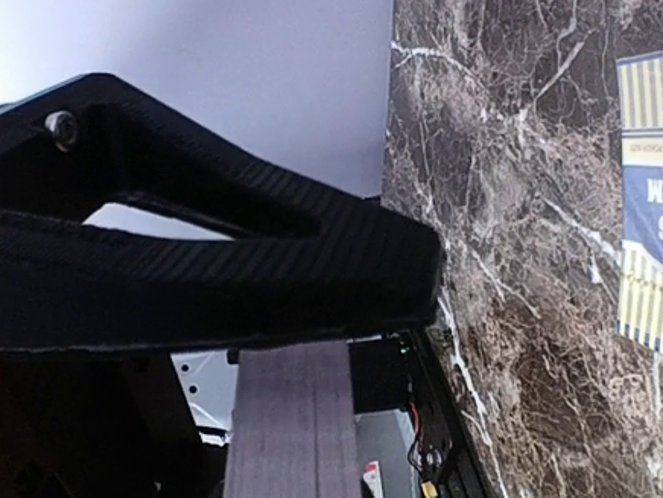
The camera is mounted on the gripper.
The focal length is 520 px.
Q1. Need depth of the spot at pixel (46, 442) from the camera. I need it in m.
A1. 0.092 metres.

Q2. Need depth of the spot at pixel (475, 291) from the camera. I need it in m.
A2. 0.321 metres.

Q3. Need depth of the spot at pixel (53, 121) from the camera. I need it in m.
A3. 0.081 metres.

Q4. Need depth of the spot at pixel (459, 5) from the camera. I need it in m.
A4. 0.292 metres.

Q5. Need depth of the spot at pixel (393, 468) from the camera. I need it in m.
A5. 0.524 metres.

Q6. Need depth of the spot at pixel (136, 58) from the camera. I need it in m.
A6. 0.436 metres.

